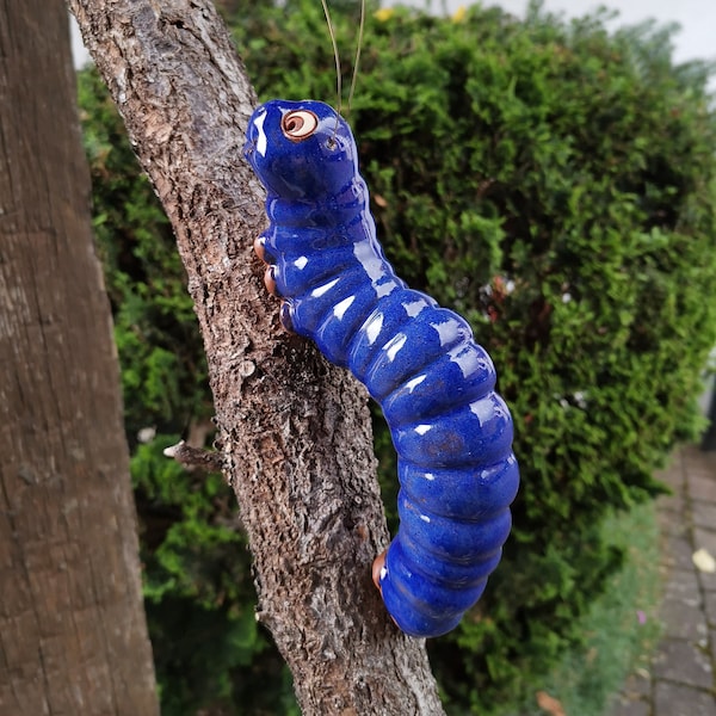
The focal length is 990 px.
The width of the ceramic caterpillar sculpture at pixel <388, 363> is 5.6 cm.
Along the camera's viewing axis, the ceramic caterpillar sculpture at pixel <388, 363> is 45.6 cm out.
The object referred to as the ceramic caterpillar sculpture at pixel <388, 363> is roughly 25.0 cm long.
